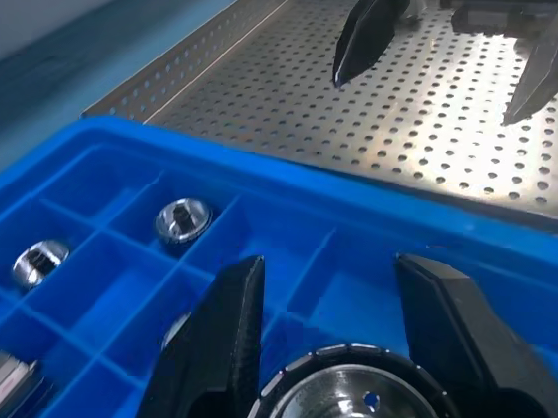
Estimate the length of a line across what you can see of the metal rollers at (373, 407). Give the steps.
Physical size ≈ 3.5 cm
Endpoints: (252, 407), (454, 407)
Size in the image = 454 − 252 = 202 px
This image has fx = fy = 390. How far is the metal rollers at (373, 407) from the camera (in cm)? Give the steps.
Depth = focal length × physical size ÷ size in the image = 390 × 3.5 ÷ 202 = 6.8 cm
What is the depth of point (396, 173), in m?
0.267
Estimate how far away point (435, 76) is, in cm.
34.5
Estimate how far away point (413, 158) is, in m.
0.276
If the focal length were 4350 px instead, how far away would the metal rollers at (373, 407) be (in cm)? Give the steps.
Depth = focal length × physical size ÷ size in the image = 4350 × 3.5 ÷ 202 = 75.4 cm
